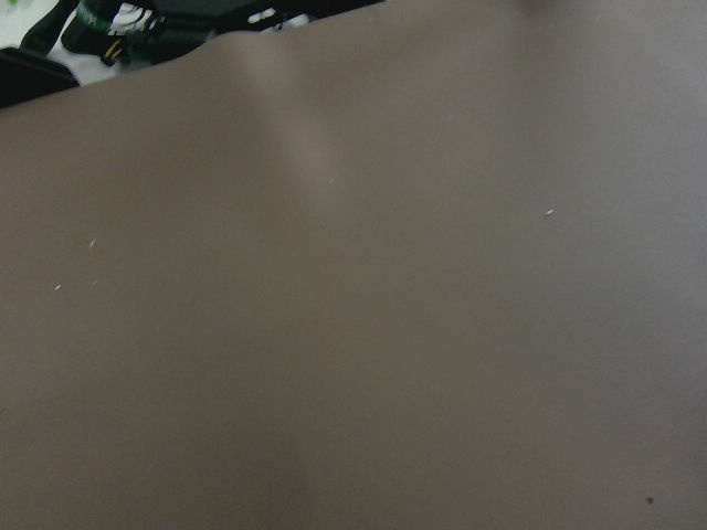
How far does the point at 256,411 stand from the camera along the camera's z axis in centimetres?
31.6

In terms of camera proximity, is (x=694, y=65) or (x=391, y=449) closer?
(x=391, y=449)

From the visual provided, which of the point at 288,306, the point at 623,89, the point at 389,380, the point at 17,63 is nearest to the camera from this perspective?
the point at 389,380

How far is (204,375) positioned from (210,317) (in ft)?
0.137

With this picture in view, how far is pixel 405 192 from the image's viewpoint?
15.39 inches

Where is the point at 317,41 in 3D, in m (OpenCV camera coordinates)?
(-0.035, -0.218, 0.495)

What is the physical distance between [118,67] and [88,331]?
37.3 centimetres

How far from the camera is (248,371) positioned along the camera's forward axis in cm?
33.0

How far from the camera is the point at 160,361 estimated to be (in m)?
0.340

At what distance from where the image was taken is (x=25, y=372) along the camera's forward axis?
34.6cm

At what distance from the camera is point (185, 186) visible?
1.369ft

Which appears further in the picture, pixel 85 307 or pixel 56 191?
pixel 56 191

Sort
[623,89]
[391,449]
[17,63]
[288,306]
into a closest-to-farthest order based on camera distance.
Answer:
[391,449] < [288,306] < [623,89] < [17,63]

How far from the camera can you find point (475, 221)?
37.1 centimetres

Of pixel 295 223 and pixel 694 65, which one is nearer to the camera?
pixel 295 223

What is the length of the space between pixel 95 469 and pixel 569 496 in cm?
27.3

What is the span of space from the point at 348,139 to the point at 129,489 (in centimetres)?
29.6

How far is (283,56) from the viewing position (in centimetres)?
48.5

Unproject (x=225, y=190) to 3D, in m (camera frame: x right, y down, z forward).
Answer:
(-0.102, -0.062, 0.411)

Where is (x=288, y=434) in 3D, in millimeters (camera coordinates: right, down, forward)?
(-39, 99, 307)

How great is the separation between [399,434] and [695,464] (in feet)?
0.525

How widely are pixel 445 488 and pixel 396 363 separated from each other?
77 millimetres

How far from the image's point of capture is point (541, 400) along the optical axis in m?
0.302
